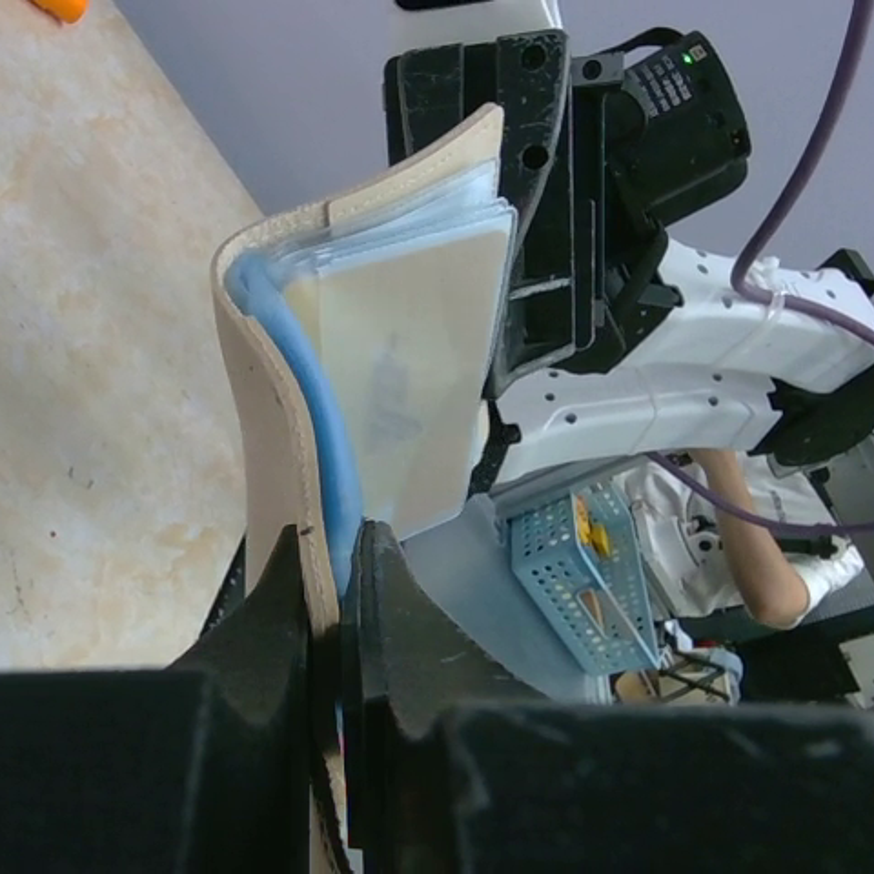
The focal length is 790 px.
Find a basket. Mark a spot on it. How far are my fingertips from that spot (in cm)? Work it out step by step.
Where the fingertips would meet: at (342, 539), depth ≈ 14.9 cm
Basket: at (578, 569), depth ≈ 84.6 cm
Ahead = object depth - fingertip depth = 84.6 - 14.9 = 69.7 cm
Right of the fingertips ≈ 25.4 cm
Down from the fingertips ≈ 12.3 cm
Distance = √(ahead² + right² + down²) = √(69.7² + 25.4² + 12.3²) = 75.2 cm
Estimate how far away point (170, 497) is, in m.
0.456
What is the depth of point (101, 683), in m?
0.035
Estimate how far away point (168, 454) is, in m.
0.470
